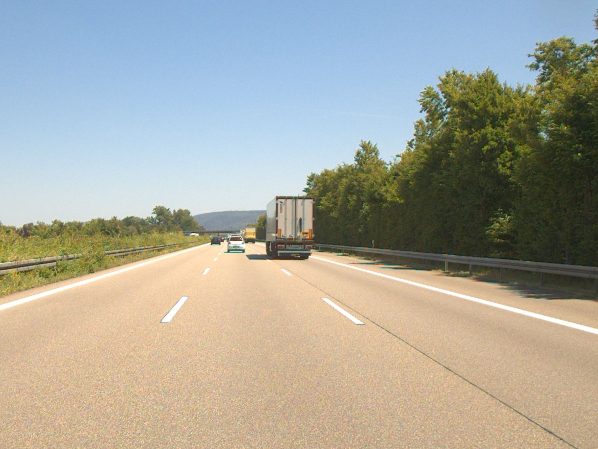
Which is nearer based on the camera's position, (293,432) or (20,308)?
(293,432)

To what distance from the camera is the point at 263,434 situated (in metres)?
6.11

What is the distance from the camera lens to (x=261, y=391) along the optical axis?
784 cm

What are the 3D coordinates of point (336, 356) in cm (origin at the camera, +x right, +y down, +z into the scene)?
(47, 161, 1020)

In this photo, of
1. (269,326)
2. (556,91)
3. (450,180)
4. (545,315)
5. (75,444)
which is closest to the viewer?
(75,444)

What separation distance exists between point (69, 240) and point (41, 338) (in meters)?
21.0

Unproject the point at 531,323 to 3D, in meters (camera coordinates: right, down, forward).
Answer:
(4.18, 1.70, 14.53)

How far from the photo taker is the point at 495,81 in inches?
1691

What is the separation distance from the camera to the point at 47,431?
6048 mm

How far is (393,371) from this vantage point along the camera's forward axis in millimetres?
9187

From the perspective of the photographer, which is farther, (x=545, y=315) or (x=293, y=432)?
(x=545, y=315)

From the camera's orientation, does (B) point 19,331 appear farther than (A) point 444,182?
No

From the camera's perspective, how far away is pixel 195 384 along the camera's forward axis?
8.20 metres

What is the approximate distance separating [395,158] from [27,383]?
6114 centimetres

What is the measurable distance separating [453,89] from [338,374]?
39.2 m

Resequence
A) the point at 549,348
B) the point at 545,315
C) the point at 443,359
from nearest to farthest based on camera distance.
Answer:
the point at 443,359, the point at 549,348, the point at 545,315

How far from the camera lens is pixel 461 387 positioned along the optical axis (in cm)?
823

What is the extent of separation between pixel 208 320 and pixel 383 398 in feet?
23.4

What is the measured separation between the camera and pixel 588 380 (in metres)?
8.76

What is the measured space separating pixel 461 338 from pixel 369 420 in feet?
19.2

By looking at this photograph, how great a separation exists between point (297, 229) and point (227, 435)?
151ft

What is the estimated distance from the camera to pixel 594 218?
28507mm

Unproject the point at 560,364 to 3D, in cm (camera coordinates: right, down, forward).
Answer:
(319, 163, 989)
